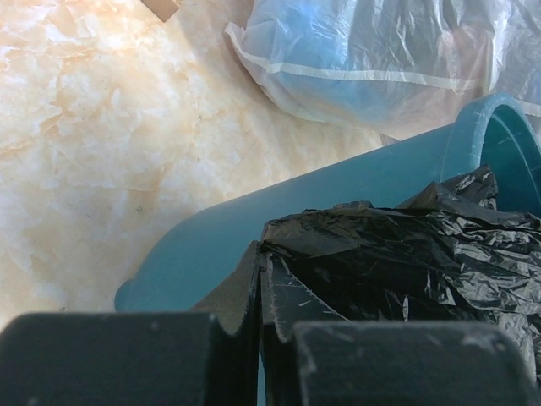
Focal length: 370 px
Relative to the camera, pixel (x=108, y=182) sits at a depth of 0.307 meters.
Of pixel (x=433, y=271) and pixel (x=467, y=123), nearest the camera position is pixel (x=433, y=271).
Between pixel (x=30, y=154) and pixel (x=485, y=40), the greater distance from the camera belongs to pixel (x=485, y=40).
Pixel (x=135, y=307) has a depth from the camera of 0.273 meters.
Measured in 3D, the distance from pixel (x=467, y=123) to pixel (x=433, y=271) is 0.068 meters.
